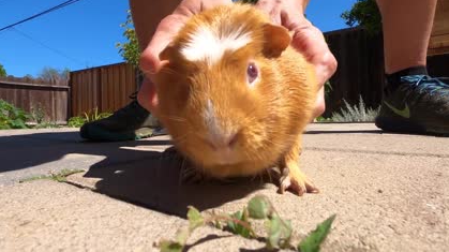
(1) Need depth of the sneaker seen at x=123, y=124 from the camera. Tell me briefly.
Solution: Its depth is about 110.0 cm.
